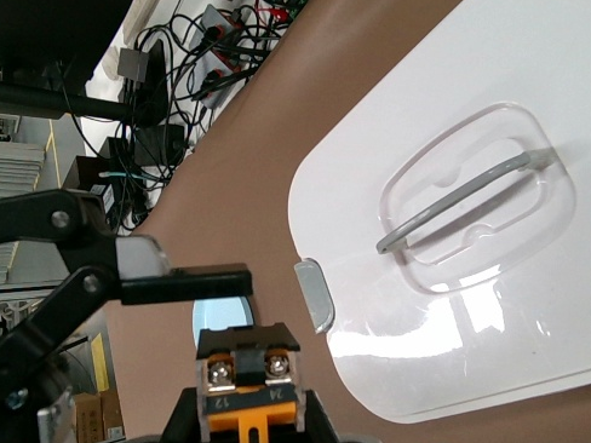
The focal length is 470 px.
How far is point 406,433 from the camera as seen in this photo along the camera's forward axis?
0.505 meters

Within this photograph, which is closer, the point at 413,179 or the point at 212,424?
the point at 212,424

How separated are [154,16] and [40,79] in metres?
0.293

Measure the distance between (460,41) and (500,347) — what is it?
0.194 m

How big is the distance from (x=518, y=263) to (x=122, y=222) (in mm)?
1069

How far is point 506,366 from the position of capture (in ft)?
0.907

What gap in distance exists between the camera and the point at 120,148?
1.102 metres

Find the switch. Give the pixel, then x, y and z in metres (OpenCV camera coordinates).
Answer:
(247,406), at (-0.012, 0.048, 0.120)

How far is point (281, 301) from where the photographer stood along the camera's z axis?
2.241 ft

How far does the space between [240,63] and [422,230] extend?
0.536 metres

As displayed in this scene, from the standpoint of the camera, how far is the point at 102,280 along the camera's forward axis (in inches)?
5.63

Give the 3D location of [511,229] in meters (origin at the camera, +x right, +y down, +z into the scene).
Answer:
(0.127, 0.005, 0.279)

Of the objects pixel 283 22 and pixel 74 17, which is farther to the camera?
pixel 74 17

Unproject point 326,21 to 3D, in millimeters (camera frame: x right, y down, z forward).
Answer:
(39, -258, 615)

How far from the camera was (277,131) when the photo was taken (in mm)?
694

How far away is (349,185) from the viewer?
0.378 m

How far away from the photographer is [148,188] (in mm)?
1044

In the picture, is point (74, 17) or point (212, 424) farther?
point (74, 17)
